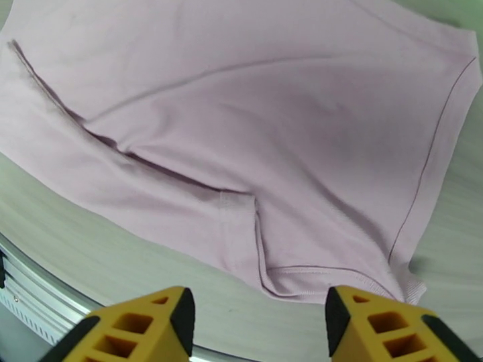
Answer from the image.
Tool tip moves 6.2 cm along its heading. Still short of the pink shirt at (267, 108) afterwards? Return a boolean. True
How far above or below the gripper's pointing line is the pink shirt at (267, 108) in the wrist camera image in centimeters? 2.4 cm up in the wrist view.
